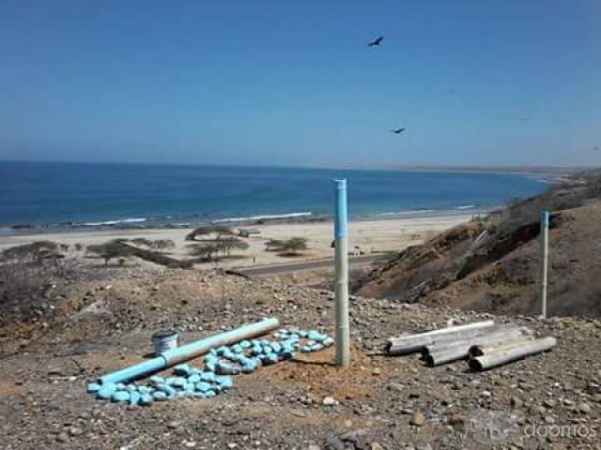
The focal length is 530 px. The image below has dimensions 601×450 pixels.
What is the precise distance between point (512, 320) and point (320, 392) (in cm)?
325

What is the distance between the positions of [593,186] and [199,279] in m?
15.7

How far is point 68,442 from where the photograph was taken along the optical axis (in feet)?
12.3

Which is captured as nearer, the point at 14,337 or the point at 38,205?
the point at 14,337

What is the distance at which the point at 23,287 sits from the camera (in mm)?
8102

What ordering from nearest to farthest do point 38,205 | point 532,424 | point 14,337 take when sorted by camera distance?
1. point 532,424
2. point 14,337
3. point 38,205

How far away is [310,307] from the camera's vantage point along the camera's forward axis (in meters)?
7.29

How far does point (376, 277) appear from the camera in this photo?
1664 centimetres

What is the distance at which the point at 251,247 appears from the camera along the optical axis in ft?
102

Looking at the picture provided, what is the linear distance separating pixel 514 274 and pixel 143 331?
771 centimetres

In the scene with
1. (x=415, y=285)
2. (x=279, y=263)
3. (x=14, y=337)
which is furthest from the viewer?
(x=279, y=263)

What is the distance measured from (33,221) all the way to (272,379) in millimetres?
46446

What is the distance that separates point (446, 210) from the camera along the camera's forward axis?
62.1m

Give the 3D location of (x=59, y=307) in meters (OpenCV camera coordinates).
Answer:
(-3.53, 1.20, 7.76)

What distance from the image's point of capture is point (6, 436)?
12.6 ft

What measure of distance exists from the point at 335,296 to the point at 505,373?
5.53 feet

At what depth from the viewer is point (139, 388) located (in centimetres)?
459

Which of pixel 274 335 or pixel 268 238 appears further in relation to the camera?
pixel 268 238

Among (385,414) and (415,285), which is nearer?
(385,414)

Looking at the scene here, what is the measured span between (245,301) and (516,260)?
664cm

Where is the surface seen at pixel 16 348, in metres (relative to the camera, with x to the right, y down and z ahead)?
(-3.59, 1.56, 6.70)

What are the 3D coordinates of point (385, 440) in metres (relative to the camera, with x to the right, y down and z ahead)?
(0.59, 1.50, 3.69)

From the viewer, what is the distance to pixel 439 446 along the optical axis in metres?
3.63
